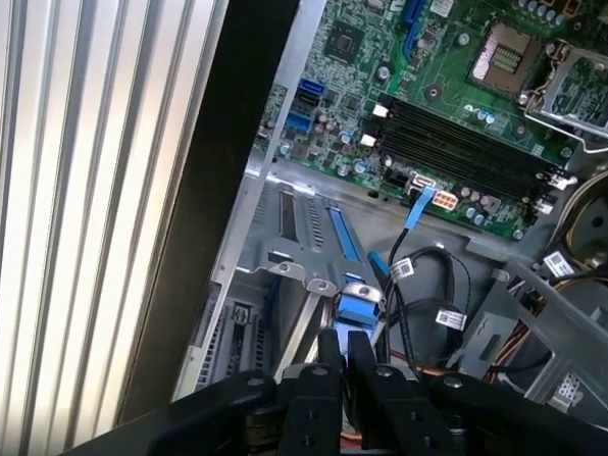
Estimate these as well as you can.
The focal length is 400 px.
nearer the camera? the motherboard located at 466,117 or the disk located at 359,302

The disk is in front.

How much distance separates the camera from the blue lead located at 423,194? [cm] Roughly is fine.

Maybe 29 cm.

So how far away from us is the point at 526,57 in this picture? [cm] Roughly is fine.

28 cm or so.

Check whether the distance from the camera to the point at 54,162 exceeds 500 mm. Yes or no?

no

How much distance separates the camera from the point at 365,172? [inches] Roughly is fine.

Close to 12 in.

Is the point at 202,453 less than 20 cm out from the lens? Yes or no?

yes

